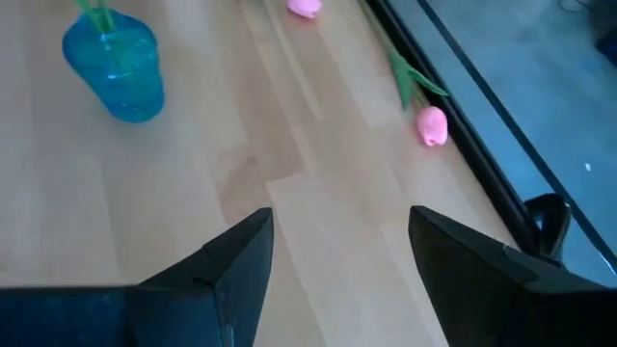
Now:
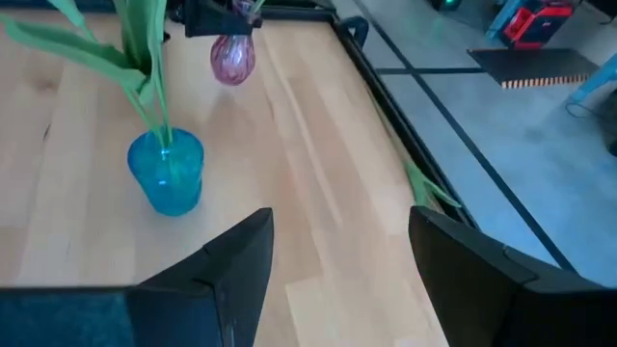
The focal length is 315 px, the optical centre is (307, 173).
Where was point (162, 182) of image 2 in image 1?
[111, 77]
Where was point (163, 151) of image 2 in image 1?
[104, 37]
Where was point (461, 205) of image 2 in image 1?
[448, 94]
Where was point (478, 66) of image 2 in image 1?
out of view
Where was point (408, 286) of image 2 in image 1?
[392, 177]
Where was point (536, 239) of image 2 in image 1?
[516, 141]
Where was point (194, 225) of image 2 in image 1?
[161, 129]
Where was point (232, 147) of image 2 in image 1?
[195, 44]
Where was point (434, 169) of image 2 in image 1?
[420, 58]
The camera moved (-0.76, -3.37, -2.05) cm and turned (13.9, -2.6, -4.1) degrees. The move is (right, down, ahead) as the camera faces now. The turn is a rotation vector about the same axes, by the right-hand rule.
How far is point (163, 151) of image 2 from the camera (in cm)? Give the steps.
Match in image 1: (104, 37)
Lens distortion: small
Without the rotation = (104, 37) rotated by (-13.9, 2.6, 4.1) degrees = (144, 111)
Disparity in y = 111 − 151 = -40 px
Pixels from centre = 111 − 173 = -62 px
Depth = (focal length × move down − pixels from centre × move ahead) / disparity = (315 × (-3.37) − (-62) × (-2.05)) / (-40) = (-1061.55 − 127.1) / (-40) = -1188.65 / (-40) = 29.7 cm
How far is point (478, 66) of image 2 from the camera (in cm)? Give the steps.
Match in image 1: out of view, so can't triangulate
Depth by eye ≈ 254.1 cm
